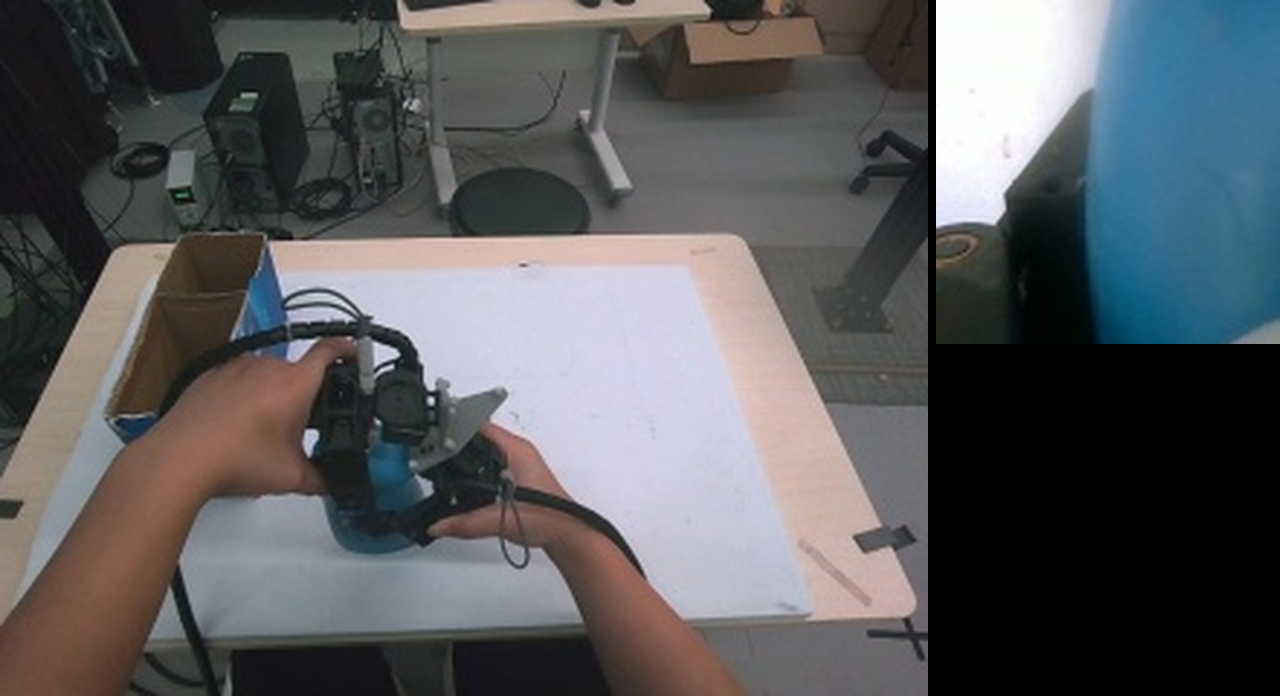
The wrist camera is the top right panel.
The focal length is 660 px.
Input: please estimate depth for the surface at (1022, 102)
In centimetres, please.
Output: 29.4
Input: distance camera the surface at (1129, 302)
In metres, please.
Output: 0.071
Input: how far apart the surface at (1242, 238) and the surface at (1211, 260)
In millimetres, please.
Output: 4
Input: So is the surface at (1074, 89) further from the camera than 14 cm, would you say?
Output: Yes.
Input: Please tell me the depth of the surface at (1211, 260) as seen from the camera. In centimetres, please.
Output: 6.4
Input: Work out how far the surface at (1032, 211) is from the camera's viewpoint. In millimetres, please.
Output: 83
